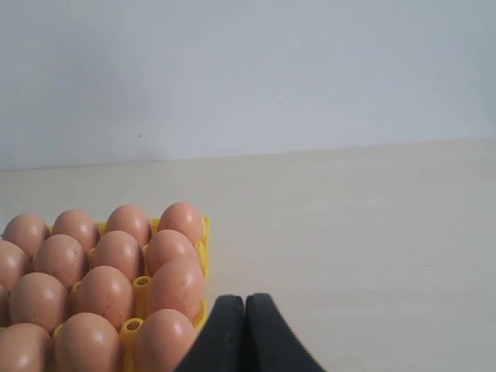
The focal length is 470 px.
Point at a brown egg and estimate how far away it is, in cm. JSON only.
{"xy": [87, 343], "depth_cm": 30.2}
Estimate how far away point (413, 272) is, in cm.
44.6
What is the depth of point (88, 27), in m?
0.608
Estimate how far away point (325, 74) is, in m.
0.650
